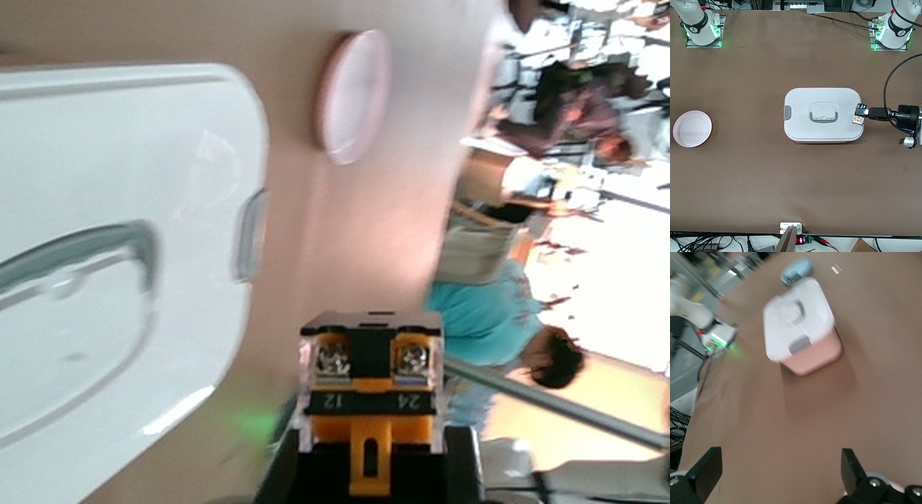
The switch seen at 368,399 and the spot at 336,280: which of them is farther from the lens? the spot at 336,280
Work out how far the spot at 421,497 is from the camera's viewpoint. roughly 13.1cm
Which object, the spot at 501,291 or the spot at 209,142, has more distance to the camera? the spot at 501,291
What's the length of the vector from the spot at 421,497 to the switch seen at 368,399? roughly 2.2cm
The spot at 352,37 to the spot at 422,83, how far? roughly 32.7cm
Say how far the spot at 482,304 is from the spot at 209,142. roughly 182.1cm
